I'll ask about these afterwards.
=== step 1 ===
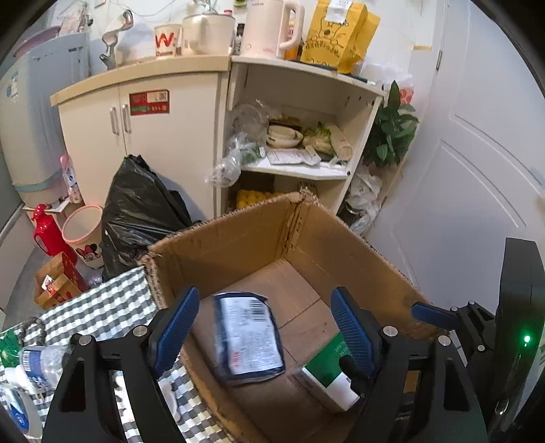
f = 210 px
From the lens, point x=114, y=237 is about 604 mm away.
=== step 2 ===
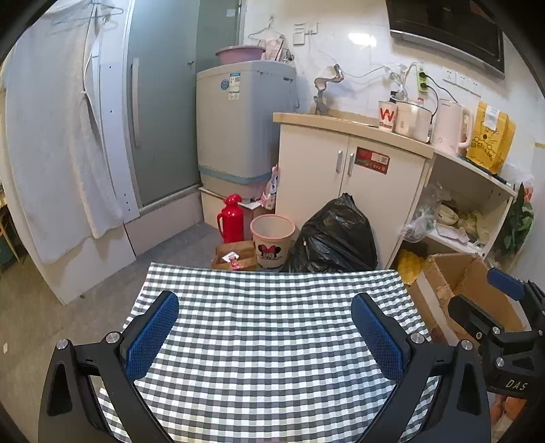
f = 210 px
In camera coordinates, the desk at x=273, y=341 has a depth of 305 mm.
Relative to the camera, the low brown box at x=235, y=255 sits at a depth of 877 mm.
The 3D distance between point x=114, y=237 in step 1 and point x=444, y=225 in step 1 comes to 1197 mm.
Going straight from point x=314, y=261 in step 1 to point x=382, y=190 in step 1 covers 863 mm.
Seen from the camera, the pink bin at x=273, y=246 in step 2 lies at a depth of 1045 mm.
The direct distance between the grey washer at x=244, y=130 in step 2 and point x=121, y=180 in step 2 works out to 710 mm.
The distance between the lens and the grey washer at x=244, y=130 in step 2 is 935 mm.
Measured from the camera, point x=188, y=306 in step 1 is 100 mm away.
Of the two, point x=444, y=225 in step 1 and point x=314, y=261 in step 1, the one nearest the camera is point x=314, y=261 in step 1.
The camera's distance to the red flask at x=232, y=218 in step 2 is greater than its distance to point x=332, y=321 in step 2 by 740 mm.
